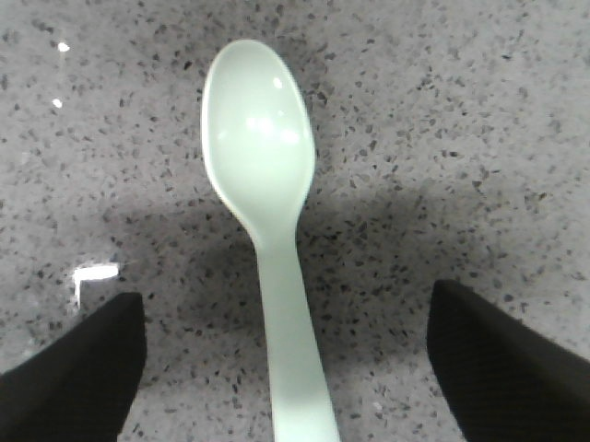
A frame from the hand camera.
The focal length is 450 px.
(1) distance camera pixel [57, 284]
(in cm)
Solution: 13.9 centimetres
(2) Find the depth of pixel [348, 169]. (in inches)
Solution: 5.8 inches
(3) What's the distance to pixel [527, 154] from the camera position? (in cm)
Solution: 15.3 centimetres
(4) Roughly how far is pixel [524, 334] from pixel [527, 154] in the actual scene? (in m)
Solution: 0.080 metres
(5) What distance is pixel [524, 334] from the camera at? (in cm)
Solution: 9.3 centimetres
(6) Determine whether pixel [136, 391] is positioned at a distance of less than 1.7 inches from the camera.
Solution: nope
